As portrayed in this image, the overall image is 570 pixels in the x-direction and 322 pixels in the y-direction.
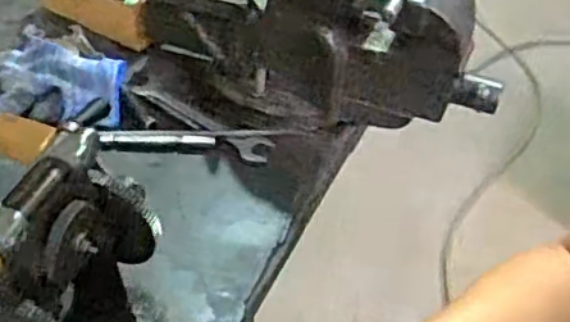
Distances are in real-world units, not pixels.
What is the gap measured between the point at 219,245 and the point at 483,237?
964 millimetres

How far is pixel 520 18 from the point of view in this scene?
2.035 metres

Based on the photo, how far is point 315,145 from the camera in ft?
2.310

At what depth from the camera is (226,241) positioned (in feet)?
2.028

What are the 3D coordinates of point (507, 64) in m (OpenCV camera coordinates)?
(0.540, -0.234, 1.924)

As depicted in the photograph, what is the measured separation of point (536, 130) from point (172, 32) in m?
1.226

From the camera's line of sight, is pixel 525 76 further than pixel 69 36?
Yes

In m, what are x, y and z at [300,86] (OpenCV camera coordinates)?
(0.013, -0.070, 0.719)

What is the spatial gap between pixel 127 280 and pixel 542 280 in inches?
11.96

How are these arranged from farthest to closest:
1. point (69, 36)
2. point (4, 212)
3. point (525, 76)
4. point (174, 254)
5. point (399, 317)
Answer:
point (525, 76), point (399, 317), point (69, 36), point (174, 254), point (4, 212)

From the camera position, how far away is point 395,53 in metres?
0.682

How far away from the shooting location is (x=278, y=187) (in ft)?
2.186

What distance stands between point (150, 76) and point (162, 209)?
186 mm

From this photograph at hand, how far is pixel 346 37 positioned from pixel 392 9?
74mm

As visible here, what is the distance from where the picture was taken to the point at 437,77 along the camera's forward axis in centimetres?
68.7

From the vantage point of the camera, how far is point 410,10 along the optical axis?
62.2 centimetres

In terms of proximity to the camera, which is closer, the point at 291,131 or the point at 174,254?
the point at 174,254

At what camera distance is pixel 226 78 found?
2.423ft

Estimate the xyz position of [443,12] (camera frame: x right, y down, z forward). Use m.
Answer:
(0.127, -0.120, 0.631)

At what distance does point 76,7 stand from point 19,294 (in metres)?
0.483

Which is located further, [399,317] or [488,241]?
[488,241]

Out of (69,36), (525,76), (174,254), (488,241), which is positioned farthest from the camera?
(525,76)

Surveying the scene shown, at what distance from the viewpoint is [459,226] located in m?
1.500
